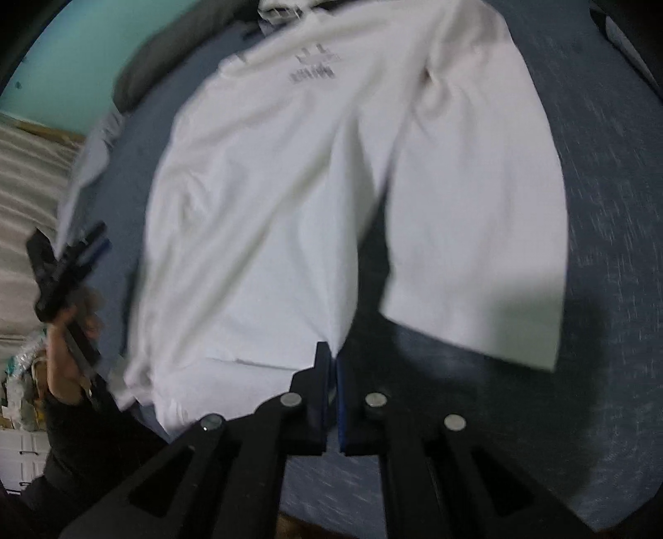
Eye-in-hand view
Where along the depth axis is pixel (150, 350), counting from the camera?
about 27.2 centimetres
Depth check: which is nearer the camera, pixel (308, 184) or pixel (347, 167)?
pixel (347, 167)
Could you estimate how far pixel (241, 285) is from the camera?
about 20.9 centimetres
